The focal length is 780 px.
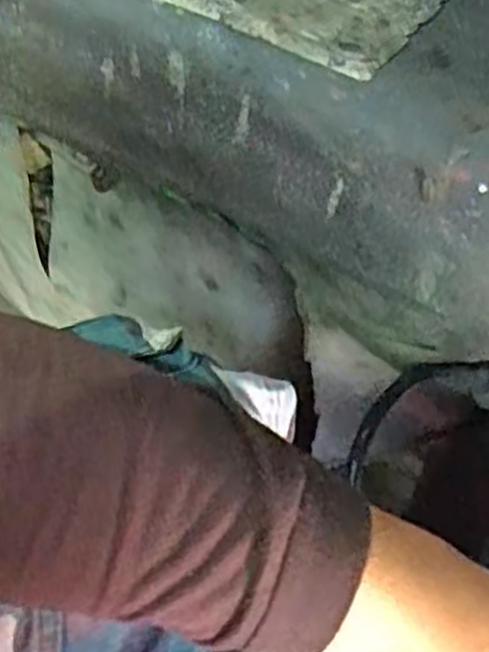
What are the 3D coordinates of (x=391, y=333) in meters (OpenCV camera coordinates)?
(0.072, 0.003, 0.394)

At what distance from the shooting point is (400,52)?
13.18 inches

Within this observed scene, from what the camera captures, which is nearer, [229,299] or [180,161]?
[180,161]

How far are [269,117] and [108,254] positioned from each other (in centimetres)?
27.3

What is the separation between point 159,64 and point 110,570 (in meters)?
0.225

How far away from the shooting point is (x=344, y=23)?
34.5cm

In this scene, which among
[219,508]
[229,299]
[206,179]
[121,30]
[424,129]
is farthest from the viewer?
[229,299]

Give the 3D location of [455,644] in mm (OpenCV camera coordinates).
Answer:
(67, 100, 268)

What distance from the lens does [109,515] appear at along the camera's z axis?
0.262 m

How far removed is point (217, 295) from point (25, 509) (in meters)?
0.309

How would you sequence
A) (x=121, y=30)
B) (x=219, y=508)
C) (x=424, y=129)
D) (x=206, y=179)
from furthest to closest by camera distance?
(x=206, y=179), (x=121, y=30), (x=424, y=129), (x=219, y=508)

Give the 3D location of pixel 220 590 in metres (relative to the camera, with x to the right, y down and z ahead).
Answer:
(-0.008, 0.085, 0.269)

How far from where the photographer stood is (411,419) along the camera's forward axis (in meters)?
0.443

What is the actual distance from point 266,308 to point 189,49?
0.756 feet

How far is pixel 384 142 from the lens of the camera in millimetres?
324

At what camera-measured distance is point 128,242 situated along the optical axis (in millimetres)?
559

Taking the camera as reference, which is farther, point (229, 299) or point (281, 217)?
point (229, 299)

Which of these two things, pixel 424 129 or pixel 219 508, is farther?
pixel 424 129

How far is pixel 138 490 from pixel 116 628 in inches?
3.93

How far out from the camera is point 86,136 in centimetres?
42.7

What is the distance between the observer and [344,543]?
27.2 cm

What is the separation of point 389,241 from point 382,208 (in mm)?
16

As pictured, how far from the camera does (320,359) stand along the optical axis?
0.430m
